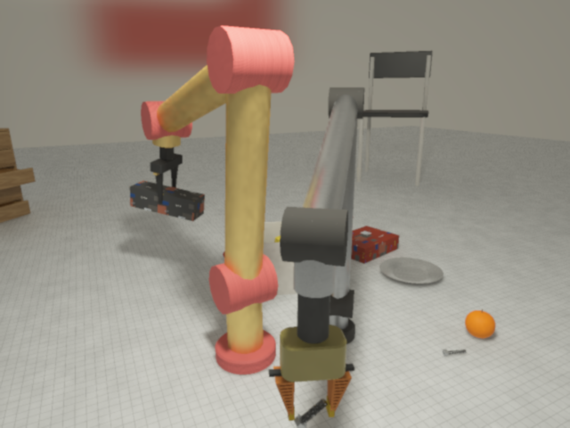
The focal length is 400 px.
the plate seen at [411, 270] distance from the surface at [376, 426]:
0.716 metres
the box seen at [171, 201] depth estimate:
1.232 metres
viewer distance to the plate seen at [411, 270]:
1.380 metres
